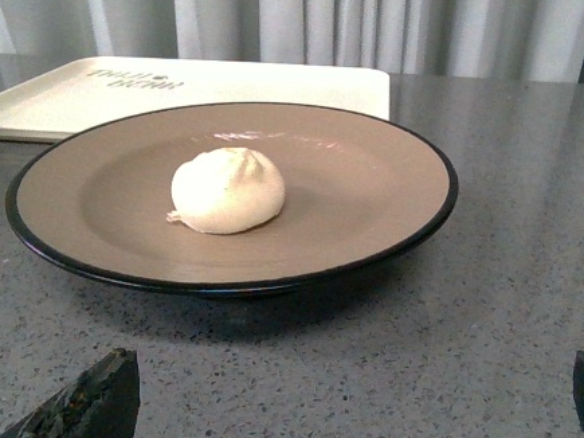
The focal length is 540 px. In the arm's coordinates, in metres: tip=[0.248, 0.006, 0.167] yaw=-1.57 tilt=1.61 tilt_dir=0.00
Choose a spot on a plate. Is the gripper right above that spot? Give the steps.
Plate: pixel (371, 188)
Spot straight below the gripper: below the image
Offset right in the image ≈ 0.030 m
Offset up in the image ≈ 0.204 m
Image right, in the arm's axes = (cos(yaw), sin(yaw)) = (cos(-1.57), sin(-1.57)) = (0.001, -1.000)
Image up, in the arm's axes = (-sin(yaw), cos(yaw)) = (1.000, 0.001)
Move = offset right × image right + offset up × image up = 0.030 × (0.001, -1.000) + 0.204 × (1.000, 0.001) = (0.204, -0.030) m
Goal = tip + move = (0.248, 0.006) + (0.204, -0.030) = (0.452, -0.024) m
Distance to move = √(0.204² + (-0.030)²) = 0.206 m
Lined up (within 0.02 m)? 0.206 ≥ 0.02, so no
